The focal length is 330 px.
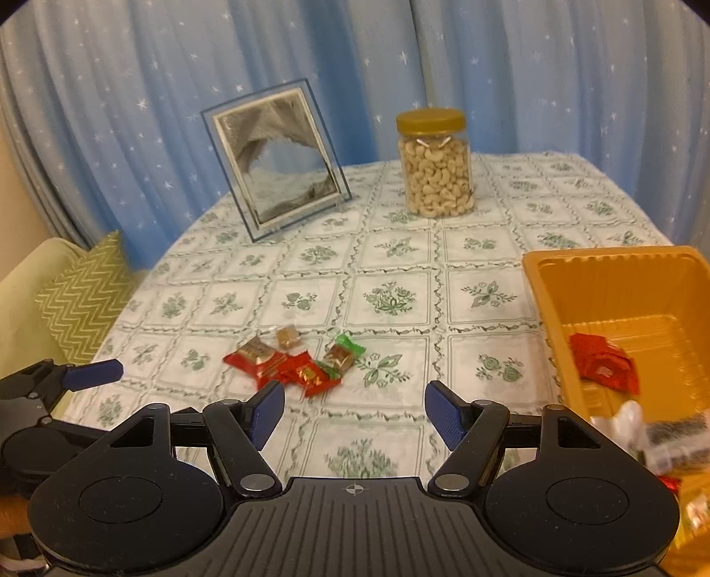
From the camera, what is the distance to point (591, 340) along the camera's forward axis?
212 millimetres

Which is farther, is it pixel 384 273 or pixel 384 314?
pixel 384 273

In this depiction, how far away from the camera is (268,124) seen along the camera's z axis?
42.7 centimetres

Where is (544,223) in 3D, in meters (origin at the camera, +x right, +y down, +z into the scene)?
(0.247, -0.108, 0.370)

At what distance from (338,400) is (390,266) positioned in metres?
0.173

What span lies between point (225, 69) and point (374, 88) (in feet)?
1.167

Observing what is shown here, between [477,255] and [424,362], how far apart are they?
6.05 inches

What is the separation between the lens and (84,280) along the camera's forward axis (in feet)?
2.413

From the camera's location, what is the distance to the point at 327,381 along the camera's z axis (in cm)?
26.4

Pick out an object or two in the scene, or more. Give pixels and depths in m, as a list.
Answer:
- orange ribbed plastic tray [621, 284]: 0.224 m
- desk [400, 249]: 0.391 m

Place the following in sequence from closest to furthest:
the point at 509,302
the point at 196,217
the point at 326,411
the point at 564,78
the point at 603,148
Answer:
the point at 326,411 → the point at 509,302 → the point at 564,78 → the point at 603,148 → the point at 196,217

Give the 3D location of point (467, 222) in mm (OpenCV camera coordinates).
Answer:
(149, -111, 409)

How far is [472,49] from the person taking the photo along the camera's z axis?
51.3 cm

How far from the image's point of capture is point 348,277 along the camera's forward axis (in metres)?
0.373

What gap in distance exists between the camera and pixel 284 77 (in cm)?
59.8

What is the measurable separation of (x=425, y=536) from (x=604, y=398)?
0.239m

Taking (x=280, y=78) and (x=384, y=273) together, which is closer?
(x=384, y=273)

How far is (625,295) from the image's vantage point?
0.746ft
